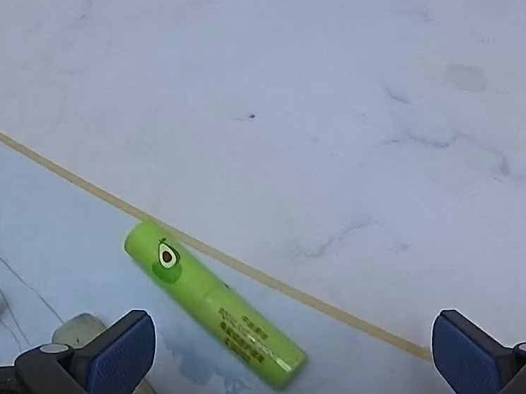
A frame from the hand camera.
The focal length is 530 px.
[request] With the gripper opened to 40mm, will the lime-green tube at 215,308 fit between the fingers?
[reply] yes
